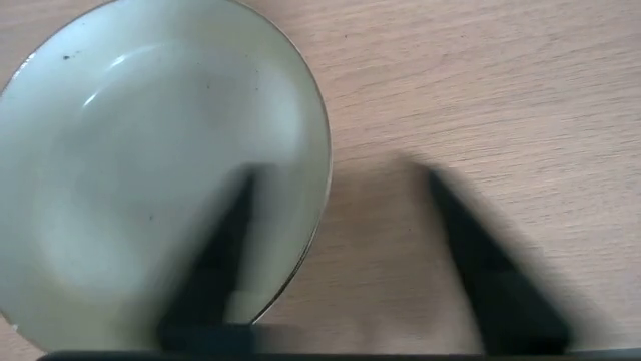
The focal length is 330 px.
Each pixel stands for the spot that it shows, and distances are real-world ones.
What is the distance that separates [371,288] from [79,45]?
16.3cm

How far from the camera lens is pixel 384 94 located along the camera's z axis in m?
0.14

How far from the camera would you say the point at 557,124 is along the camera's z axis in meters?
0.13

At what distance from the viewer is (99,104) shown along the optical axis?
0.15 meters

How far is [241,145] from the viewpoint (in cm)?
14.6

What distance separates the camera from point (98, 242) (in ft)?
0.47

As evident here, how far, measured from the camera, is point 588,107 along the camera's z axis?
13.0cm

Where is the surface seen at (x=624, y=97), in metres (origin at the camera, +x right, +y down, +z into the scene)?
(0.120, -0.032, 0.128)

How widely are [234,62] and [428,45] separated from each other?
0.09 m

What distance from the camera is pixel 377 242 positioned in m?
0.14

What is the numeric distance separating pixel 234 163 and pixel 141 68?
2.44 inches

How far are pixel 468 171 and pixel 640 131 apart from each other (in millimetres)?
65

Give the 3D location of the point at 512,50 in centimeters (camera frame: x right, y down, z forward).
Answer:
(8.1, -5.4, 13.6)

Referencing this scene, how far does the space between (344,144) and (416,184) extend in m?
0.04

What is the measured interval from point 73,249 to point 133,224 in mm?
28

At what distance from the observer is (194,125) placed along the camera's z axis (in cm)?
14.9

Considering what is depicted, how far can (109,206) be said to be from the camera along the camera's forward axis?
14.5 cm

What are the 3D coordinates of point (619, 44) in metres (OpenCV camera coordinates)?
(0.120, -0.054, 0.130)
